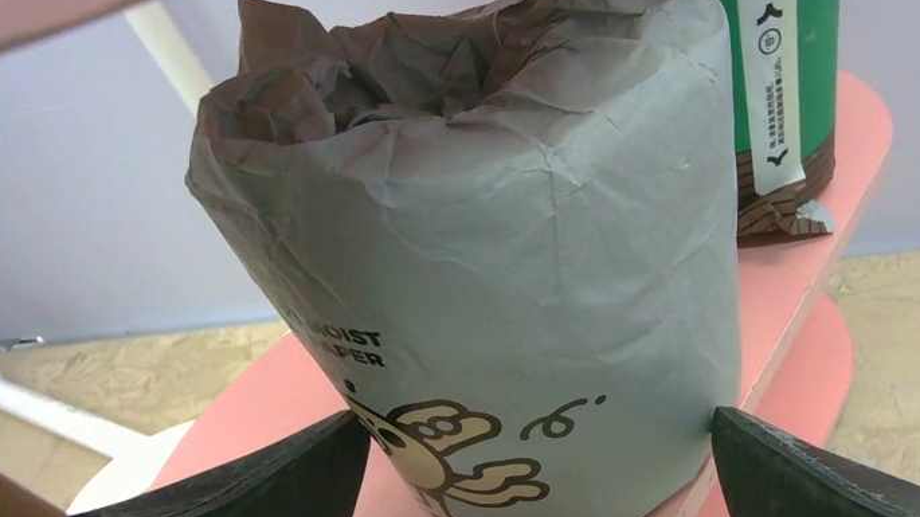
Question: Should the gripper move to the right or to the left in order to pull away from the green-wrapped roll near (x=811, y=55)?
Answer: left

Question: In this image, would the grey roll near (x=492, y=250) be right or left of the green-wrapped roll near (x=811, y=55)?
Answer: left

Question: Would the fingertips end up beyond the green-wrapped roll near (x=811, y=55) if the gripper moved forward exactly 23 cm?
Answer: Yep

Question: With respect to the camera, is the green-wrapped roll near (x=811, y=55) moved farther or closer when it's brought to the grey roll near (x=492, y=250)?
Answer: closer

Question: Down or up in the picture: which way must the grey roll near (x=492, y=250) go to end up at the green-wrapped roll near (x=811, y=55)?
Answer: up

